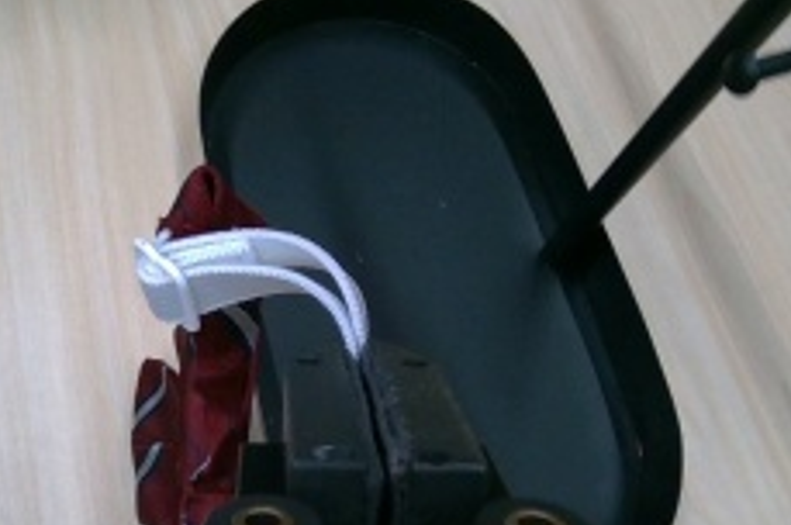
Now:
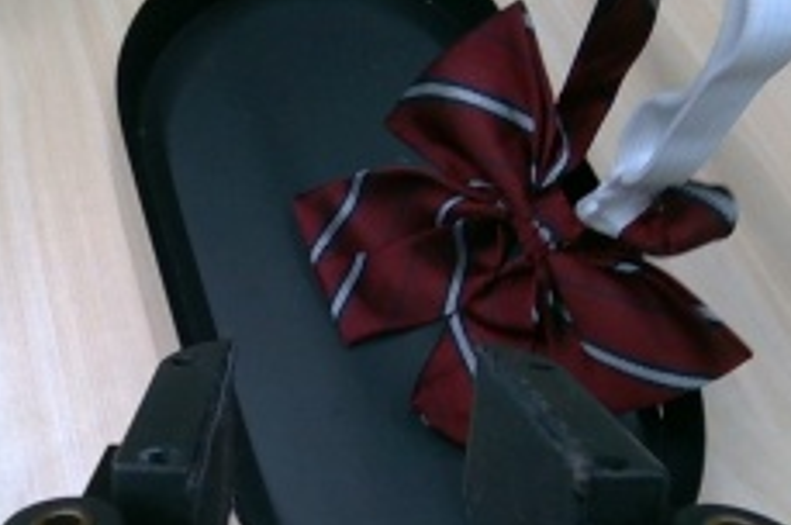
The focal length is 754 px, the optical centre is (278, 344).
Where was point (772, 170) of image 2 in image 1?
[744, 256]
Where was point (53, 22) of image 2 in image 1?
[128, 25]
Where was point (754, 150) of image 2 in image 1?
[731, 237]
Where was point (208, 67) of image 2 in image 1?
[273, 92]
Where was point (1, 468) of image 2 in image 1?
[62, 439]
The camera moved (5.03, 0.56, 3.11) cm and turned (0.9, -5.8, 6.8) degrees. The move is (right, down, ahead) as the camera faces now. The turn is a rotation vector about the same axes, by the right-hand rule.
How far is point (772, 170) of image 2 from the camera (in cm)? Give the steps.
Same point in image 1: (744, 256)
Lens distortion: small
Corrected for the turn = (744, 256) rotated by (-0.9, 5.8, -6.8) degrees = (841, 199)
Shift in x = 841 - 772 = 69 px
Pixels from centre = 841 - 278 = 563 px
Depth = (focal length * move right - pixels from centre * move ahead) / shift = (754 * 5.03 - 563 * 3.11) / 69 = (3792.62 - 1750.93) / 69 = 2041.69 / 69 = 29.6 cm
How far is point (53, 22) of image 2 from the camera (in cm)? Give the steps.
Same point in image 1: (128, 25)
Lens distortion: small
Corrected for the turn = (128, 25) rotated by (-0.9, 5.8, -6.8) degrees = (172, 59)
Shift in x = 172 - 53 = 119 px
Pixels from centre = 172 - 278 = -106 px
Depth = (focal length * move right - pixels from centre * move ahead) / shift = (754 * 5.03 - (-106) * 3.11) / 119 = (3792.62 - (-329.66)) / 119 = 4122.28 / 119 = 34.6 cm
